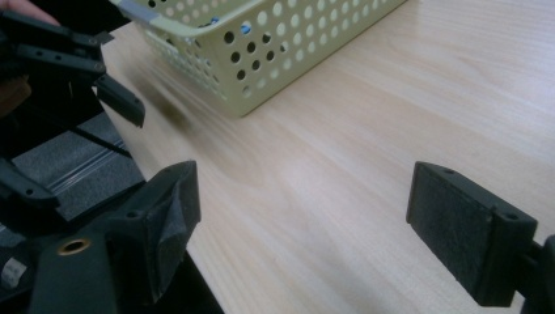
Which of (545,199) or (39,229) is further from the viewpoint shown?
(39,229)

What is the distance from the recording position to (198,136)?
0.805 ft

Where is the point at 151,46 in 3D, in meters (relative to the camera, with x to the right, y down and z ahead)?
(-0.151, -0.132, 0.339)

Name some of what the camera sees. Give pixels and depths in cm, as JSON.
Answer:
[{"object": "basket", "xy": [262, 39], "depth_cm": 21.9}]

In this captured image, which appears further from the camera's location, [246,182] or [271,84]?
[271,84]

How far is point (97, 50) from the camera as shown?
21.2cm

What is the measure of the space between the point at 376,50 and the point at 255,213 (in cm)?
19.3

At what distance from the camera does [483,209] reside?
6.6 cm

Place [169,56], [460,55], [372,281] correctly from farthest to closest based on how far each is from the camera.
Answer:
[169,56], [460,55], [372,281]

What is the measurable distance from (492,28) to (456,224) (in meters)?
0.265

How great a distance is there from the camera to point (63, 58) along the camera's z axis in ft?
0.635

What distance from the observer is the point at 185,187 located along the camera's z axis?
87 millimetres

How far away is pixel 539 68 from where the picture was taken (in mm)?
211

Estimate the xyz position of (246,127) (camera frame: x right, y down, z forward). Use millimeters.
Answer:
(-25, -25, 239)

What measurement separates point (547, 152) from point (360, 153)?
107 mm

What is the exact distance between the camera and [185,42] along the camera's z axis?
213 millimetres

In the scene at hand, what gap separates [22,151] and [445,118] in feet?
5.904

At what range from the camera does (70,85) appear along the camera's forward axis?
199 mm
